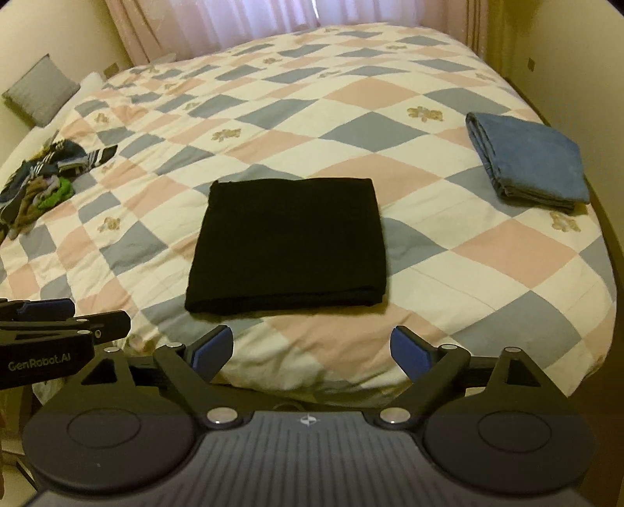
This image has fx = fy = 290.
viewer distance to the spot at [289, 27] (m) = 1.459
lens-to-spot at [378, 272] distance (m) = 0.361
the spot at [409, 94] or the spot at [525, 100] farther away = spot at [525, 100]
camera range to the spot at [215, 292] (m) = 0.397
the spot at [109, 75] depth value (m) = 1.449
